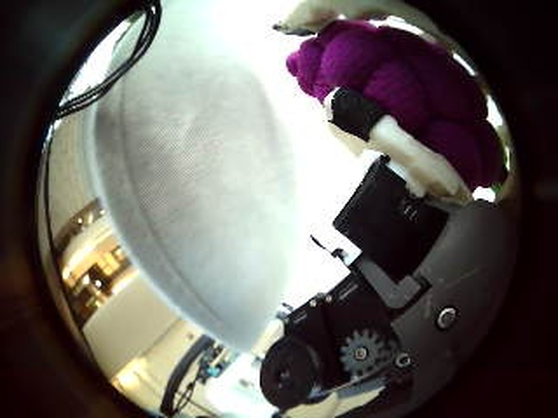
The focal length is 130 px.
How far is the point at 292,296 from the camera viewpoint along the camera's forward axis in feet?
0.94

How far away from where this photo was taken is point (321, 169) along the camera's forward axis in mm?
143

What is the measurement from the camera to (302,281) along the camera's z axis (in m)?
0.24

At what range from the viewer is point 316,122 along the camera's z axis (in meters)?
0.13

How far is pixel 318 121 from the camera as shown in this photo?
0.13m

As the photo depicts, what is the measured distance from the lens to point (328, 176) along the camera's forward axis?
0.14 metres
